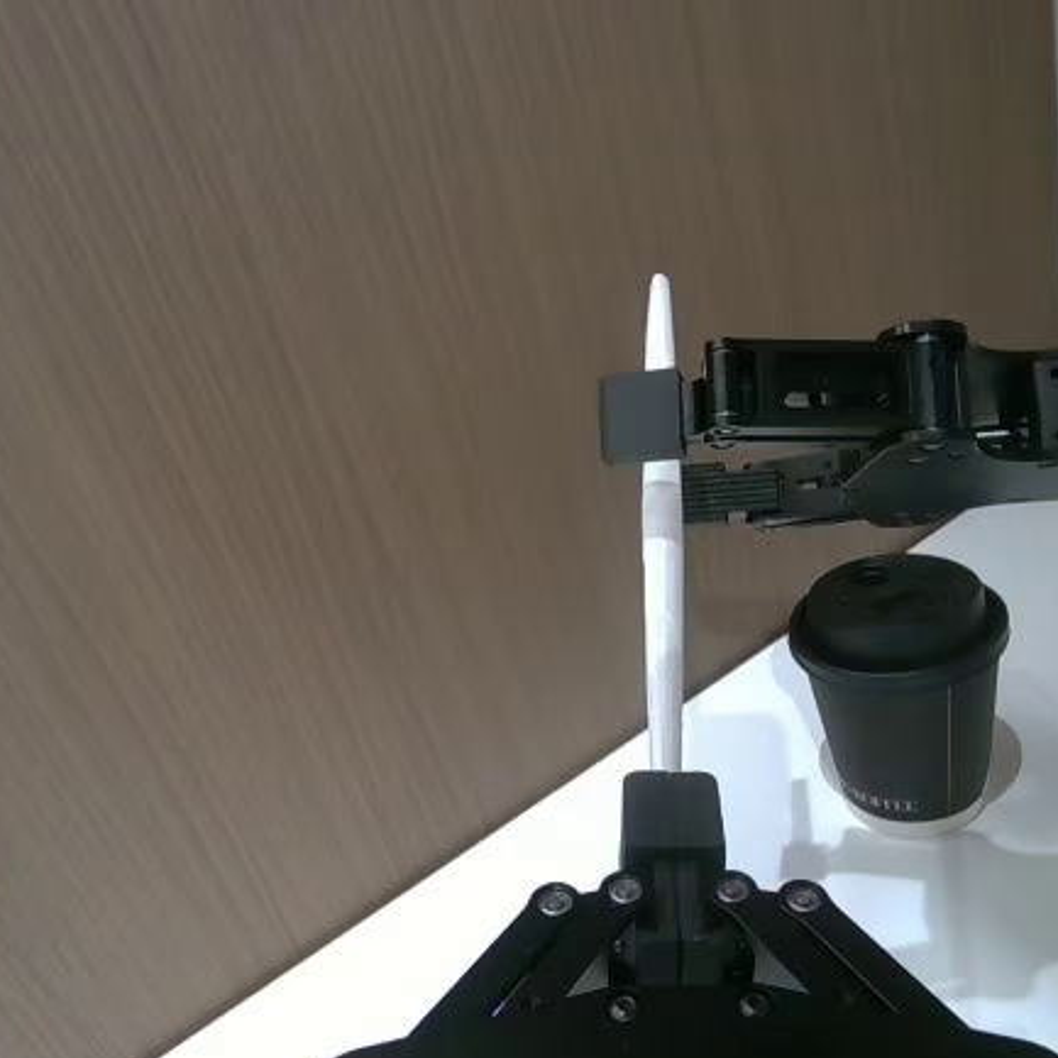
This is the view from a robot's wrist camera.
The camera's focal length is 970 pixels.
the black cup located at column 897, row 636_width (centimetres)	7.5
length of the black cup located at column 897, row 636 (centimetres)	11.6
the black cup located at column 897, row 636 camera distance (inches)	14.7
